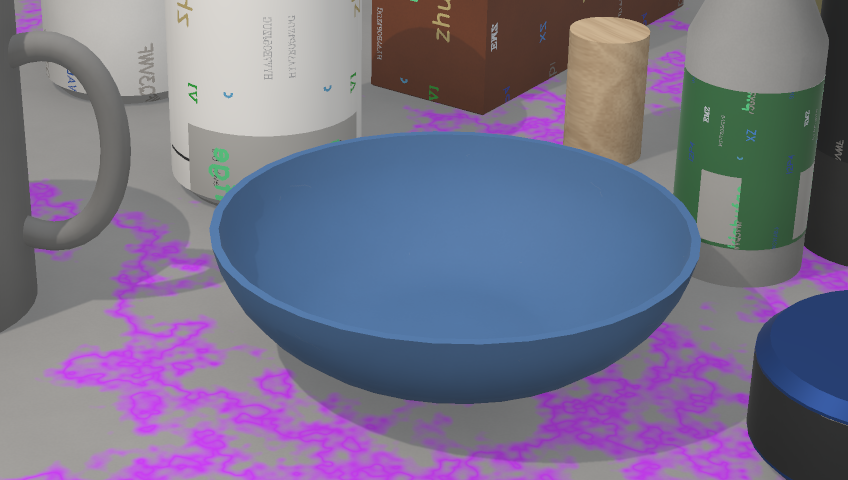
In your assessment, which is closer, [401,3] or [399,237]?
[399,237]

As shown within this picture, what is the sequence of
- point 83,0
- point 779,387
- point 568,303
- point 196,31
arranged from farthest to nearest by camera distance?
point 83,0 > point 196,31 > point 568,303 > point 779,387

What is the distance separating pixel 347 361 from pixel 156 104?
296mm

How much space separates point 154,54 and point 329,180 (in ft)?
0.565

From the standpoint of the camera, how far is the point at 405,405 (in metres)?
0.573

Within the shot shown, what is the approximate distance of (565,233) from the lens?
0.644 metres

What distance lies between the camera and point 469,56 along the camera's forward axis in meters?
0.785

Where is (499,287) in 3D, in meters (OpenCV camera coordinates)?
(0.026, 0.017, 0.637)

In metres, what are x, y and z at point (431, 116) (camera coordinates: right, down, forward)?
(0.003, -0.054, 0.791)

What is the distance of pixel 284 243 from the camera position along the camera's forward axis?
0.626 meters

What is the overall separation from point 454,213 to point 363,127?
13.3 cm

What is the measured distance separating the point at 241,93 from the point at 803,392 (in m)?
0.252

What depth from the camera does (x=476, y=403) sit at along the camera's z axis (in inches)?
21.78

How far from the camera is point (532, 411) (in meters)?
0.571

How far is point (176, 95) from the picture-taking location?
69.1cm

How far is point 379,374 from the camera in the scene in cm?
53.4

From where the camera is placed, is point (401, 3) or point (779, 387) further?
point (401, 3)
